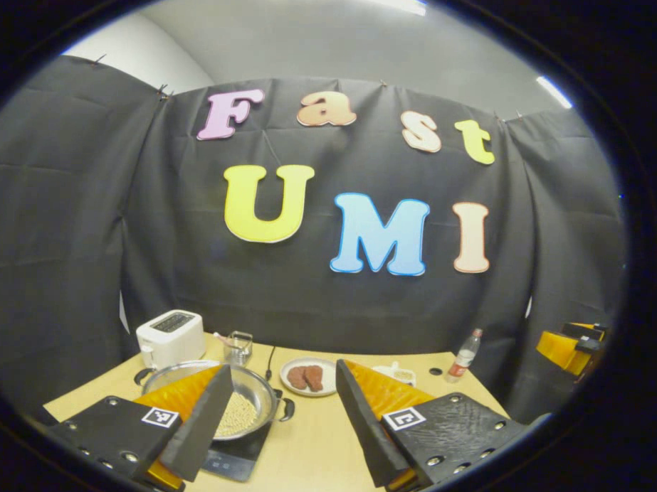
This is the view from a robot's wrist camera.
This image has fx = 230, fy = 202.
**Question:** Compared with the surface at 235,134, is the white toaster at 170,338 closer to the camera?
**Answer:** yes

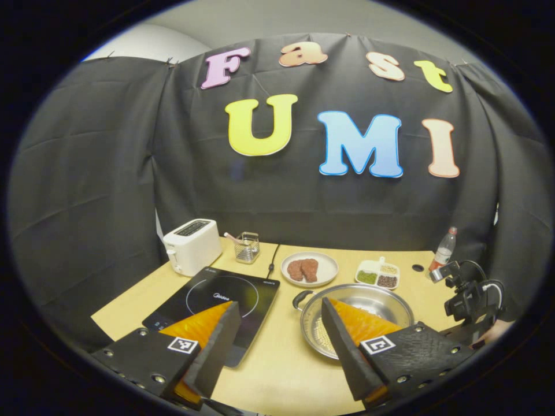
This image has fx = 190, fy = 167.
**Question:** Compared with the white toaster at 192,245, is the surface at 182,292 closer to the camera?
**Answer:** yes

